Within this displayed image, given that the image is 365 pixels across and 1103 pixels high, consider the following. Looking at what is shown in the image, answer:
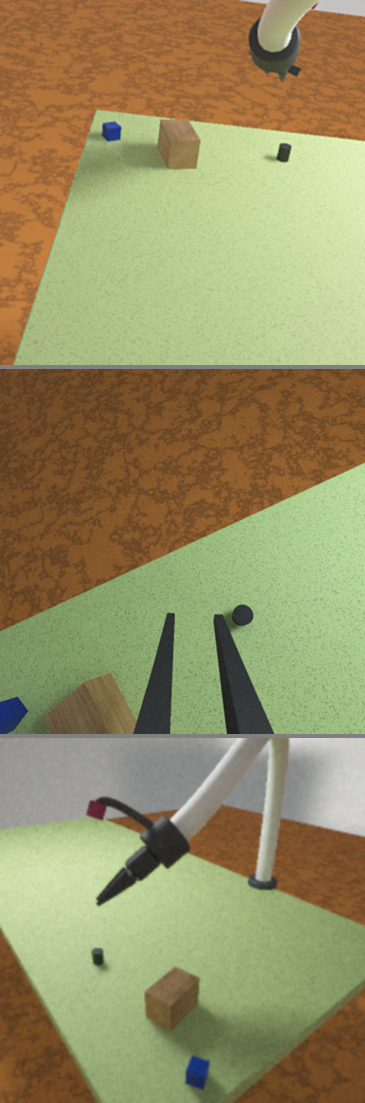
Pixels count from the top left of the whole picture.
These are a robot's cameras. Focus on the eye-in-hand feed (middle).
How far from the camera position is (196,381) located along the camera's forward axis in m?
1.670

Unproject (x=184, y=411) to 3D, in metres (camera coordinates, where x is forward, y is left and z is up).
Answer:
(1.565, -0.014, 1.042)

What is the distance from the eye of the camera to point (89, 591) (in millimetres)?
316

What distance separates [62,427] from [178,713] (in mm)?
2172

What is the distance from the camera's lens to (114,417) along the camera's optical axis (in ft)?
5.498

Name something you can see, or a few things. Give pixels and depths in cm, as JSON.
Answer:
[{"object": "cap", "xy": [242, 615], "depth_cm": 24.2}, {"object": "cube", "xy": [5, 716], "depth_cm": 24.6}, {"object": "block", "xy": [93, 711], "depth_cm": 20.6}]

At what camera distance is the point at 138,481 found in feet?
4.540

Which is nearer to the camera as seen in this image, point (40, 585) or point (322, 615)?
point (322, 615)

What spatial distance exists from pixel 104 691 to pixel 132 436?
1.682m

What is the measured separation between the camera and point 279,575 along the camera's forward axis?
0.917 feet

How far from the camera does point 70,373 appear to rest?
2.036 meters

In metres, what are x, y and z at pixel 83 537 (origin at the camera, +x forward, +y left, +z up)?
(1.292, 0.612, 0.085)

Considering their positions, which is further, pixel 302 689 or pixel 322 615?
pixel 322 615

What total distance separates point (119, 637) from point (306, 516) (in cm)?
31.2

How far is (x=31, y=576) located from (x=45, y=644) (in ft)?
3.888

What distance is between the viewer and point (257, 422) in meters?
1.403

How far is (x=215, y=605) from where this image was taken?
0.278 metres
